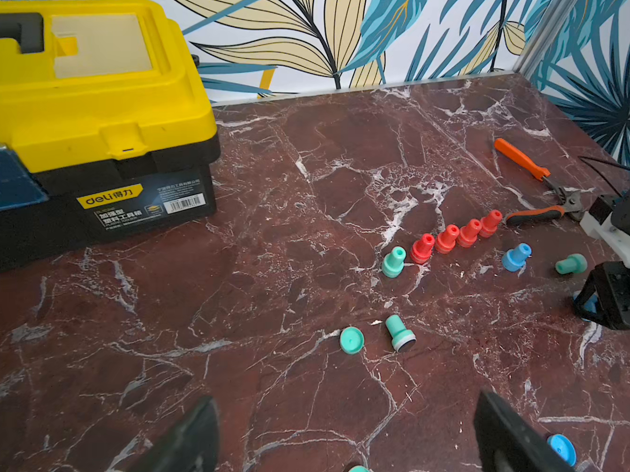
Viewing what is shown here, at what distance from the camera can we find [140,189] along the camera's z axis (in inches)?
13.59

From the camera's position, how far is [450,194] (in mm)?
494

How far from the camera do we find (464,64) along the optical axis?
2.356 feet

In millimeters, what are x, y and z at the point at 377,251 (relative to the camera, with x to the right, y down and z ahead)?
(86, 19, 423)

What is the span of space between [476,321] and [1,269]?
0.526 m

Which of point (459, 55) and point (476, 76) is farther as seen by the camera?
point (476, 76)

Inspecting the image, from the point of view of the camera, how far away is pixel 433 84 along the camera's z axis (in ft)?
2.181

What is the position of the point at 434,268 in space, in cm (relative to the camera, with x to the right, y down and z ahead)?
(16.4, 4.1, 41.7)

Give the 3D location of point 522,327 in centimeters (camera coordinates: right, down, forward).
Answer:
(26.8, 11.0, 38.3)

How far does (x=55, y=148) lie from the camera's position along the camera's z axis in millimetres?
267

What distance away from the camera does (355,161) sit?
510 mm

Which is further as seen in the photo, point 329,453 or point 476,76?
point 476,76

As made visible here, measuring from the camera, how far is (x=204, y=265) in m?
0.390

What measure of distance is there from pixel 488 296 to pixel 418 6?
0.514 m

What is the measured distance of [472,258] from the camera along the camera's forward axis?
432 millimetres

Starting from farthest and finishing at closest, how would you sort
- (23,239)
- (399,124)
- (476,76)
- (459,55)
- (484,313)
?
(476,76) → (459,55) → (399,124) → (484,313) → (23,239)

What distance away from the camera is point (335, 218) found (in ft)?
1.462

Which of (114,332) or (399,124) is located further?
(399,124)

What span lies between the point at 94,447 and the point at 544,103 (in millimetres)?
942

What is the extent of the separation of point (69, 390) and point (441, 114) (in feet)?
2.176

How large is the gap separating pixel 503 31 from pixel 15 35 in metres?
0.847

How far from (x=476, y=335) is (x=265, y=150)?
385mm

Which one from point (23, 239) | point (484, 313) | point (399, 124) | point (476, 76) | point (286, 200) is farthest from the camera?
point (476, 76)
